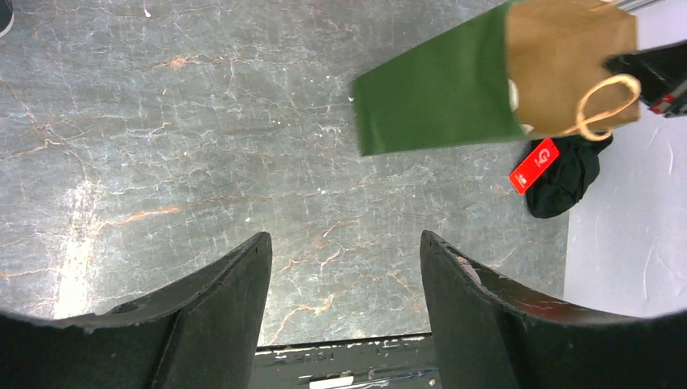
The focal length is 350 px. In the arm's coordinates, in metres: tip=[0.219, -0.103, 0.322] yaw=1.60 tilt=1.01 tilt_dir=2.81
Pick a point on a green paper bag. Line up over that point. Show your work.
Green paper bag: pixel (430, 99)
Going straight down, the gripper lands at: (219, 219)
Offset right in the picture ≈ 0.187 m
Offset up in the picture ≈ 0.128 m
Picture right, in the arm's axes = (cos(yaw), sin(yaw)) = (cos(1.60), sin(1.60)) = (-0.029, 1.000)
Picture up, in the arm's axes = (-sin(yaw), cos(yaw)) = (-1.000, -0.029)
Move = offset right × picture right + offset up × picture up = 0.187 × (-0.029, 1.000) + 0.128 × (-1.000, -0.029) = (-0.133, 0.183) m
Target = tip + move = (0.219, -0.103) + (-0.133, 0.183) = (0.086, 0.080) m
Length of the move = √((-0.133)² + 0.183²) = 0.226 m
Lined up before the move (within 0.02 m)? 0.226 ≥ 0.02, so no
